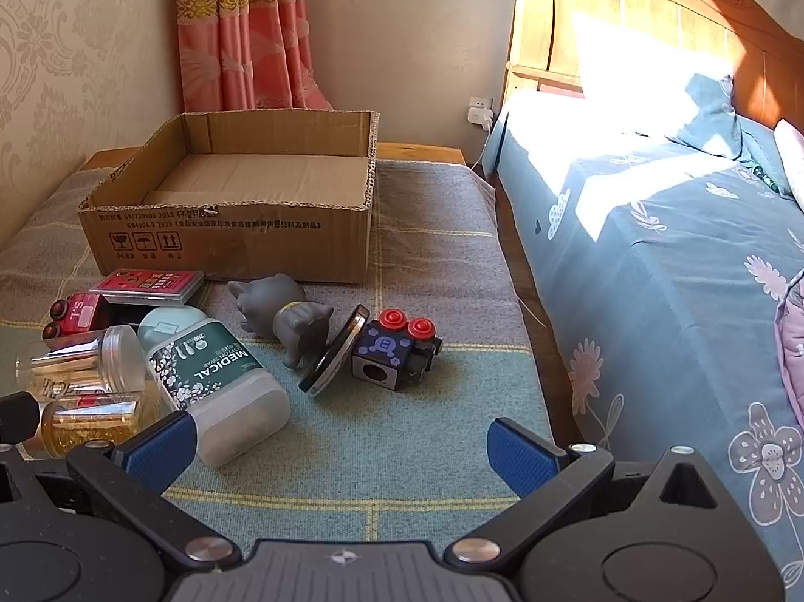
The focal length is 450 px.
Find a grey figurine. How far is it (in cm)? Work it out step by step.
Location: (275, 309)
Opposite edges: (258, 336), (301, 286)
Size in the image = √((301 - 258)² + (336 - 286)²) = 66 px
Physical size ≈ 4.7 cm
Depth = focal length × physical size / size in the image = 450 × 4.7 / 66 = 32.0 cm
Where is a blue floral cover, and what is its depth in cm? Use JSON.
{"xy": [663, 257], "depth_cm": 61.3}
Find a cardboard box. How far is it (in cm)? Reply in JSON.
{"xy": [262, 167], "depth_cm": 52.2}
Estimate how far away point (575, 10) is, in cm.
104.6
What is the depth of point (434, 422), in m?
0.29
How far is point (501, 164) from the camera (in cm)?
134.1
